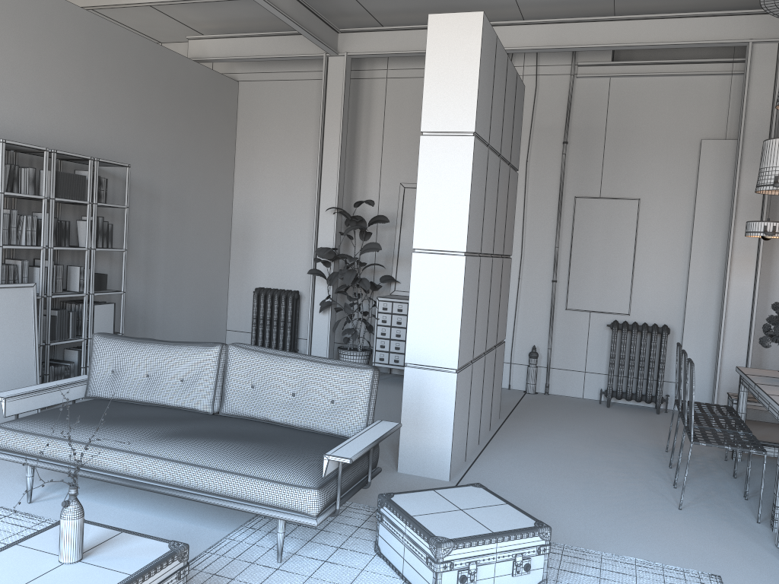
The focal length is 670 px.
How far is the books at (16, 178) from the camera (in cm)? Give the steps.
Edges: (16, 164), (15, 192)
True size: about 23.5 cm
Apparent size = sqrt((16 - 15)^2 + (192 - 164)^2) = 28 px
Depth = focal length * true size / apparent size = 670 * 23.5 / 28 = 562.3 cm
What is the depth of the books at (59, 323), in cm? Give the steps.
Edges: (59, 309), (59, 341)
True size: about 29.7 cm
Apparent size = 341 - 309 = 32 px
Depth = focal length * true size / apparent size = 670 * 29.7 / 32 = 621.8 cm
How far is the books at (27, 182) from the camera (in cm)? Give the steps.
Edges: (28, 167), (28, 195)
True size: about 23.8 cm
Apparent size = 195 - 167 = 28 px
Depth = focal length * true size / apparent size = 670 * 23.8 / 28 = 569.5 cm
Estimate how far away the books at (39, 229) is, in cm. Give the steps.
Edges: (38, 212), (42, 245)
True size: about 29.6 cm
Apparent size = sqrt((42 - 38)^2 + (245 - 212)^2) = 33 px
Depth = focal length * true size / apparent size = 670 * 29.6 / 33 = 601.0 cm
